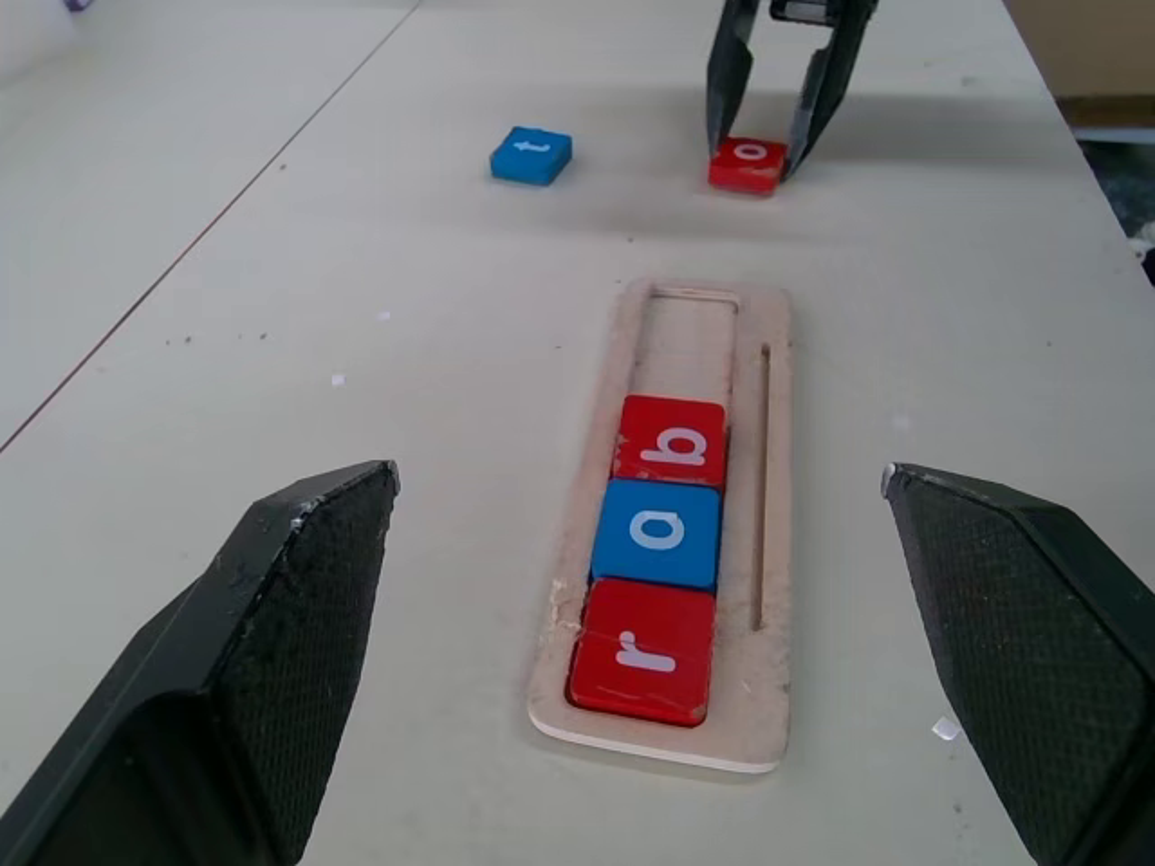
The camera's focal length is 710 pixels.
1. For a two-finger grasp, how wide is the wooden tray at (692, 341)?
0.061 m.
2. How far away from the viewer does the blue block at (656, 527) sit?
0.190 m.
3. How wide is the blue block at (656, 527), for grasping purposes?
0.032 m.
